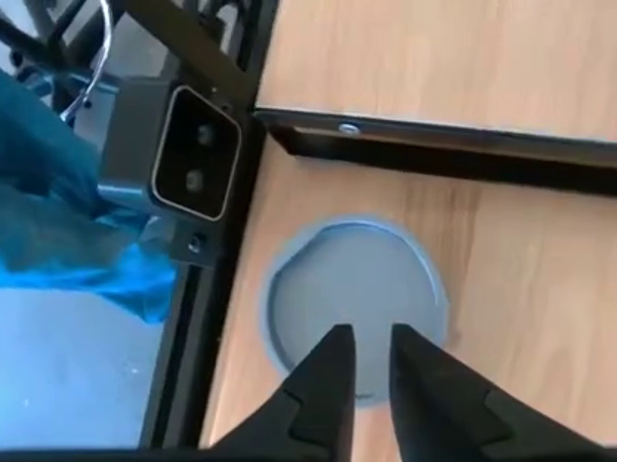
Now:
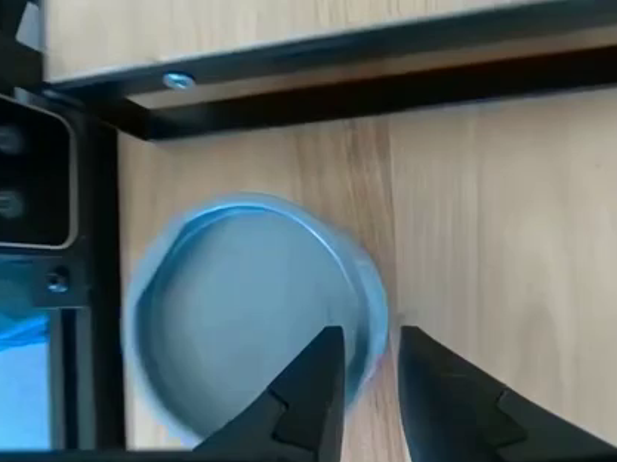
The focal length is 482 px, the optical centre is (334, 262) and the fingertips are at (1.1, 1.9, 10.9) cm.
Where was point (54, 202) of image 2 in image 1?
[218, 185]
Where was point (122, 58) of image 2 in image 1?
[316, 105]
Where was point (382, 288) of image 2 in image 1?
[447, 308]
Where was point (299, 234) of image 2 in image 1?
[406, 256]
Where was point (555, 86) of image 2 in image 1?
[615, 194]
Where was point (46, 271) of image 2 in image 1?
[191, 234]
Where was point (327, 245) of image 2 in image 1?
[427, 269]
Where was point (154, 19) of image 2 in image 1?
[346, 84]
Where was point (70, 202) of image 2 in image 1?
[227, 188]
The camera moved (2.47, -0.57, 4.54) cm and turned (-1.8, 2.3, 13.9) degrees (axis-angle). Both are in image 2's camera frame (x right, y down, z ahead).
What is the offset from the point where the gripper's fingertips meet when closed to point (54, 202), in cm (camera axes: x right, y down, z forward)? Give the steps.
Same point in image 1: (218, 185)
Lens distortion: small
With the camera's turn undone = (218, 185) rotated by (1.8, -2.3, -13.9) degrees = (180, 202)
Parallax in x = 180 - 54 = 126 px
Pixels from centre = 180 - 334 = -154 px
Depth = (focal length · move right - pixels from centre · move ahead) / parallax = (482 · 2.47 - (-154) · 4.54) / 126 = (1190.54 - (-699.16)) / 126 = 1889.7 / 126 = 15.0 cm
Right of the camera = (x - centre x) · depth / focal length = (54 - 334) · 15.0 / 482 = -8.7 cm
Down from the camera = (y - centre y) · depth / focal length = (202 - 262) · 15.0 / 482 = -1.9 cm
Offset = (right, down, depth) - fingertips = (-8.7, -1.9, 15.0) - (1.1, 1.9, 10.9) = (-9.8, -3.8, 4.1) cm
Would the fingertips close on that exact spot? no
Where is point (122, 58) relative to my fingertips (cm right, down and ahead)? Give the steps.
Same point in image 1: (316, 105)
Lens distortion: small
With the camera's turn undone = (316, 105) rotated by (1.8, -2.3, -13.9) degrees = (257, 99)
Parallax in x = 257 - 122 = 135 px
Pixels from centre = 257 - 334 = -77 px
Depth = (focal length · move right - pixels from centre · move ahead) / parallax = (482 · 2.47 - (-77) · 4.54) / 135 = (1190.54 - (-349.58)) / 135 = 1540.12 / 135 = 11.4 cm
Right of the camera = (x - centre x) · depth / focal length = (122 - 334) · 11.4 / 482 = -5.0 cm
Down from the camera = (y - centre y) · depth / focal length = (58 - 262) · 11.4 / 482 = -4.8 cm
Offset = (right, down, depth) - fingertips = (-5.0, -4.8, 11.4) - (1.1, 1.9, 10.9) = (-6.1, -6.7, 0.5) cm
Would the fingertips close on that exact spot? no
